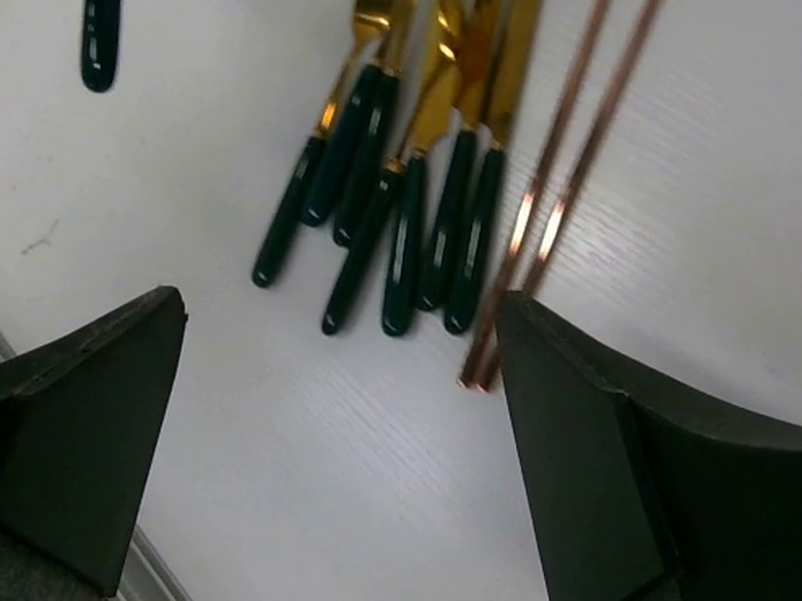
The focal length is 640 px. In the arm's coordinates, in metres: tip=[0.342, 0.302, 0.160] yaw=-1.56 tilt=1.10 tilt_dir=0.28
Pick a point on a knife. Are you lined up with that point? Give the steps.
Knife: pixel (518, 39)
Where the gripper would land if lowered straight down: (503, 314)
Error right in the picture ≈ 0.012 m
Error up in the picture ≈ 0.119 m
Picture right, in the arm's axes = (cos(yaw), sin(yaw)) = (cos(-1.56), sin(-1.56)) = (0.011, -1.000)
Picture up, in the arm's axes = (-sin(yaw), cos(yaw)) = (1.000, 0.011)
Move = error right * picture right + error up * picture up = 0.012 * (0.011, -1.000) + 0.119 * (1.000, 0.011) = (0.119, -0.011) m
Target = tip + move = (0.342, 0.302) + (0.119, -0.011) = (0.461, 0.291) m
Length of the move = sqrt(0.119^2 + (-0.011)^2) = 0.120 m
Lined up (within 0.02 m)? 0.120 >= 0.02, so no
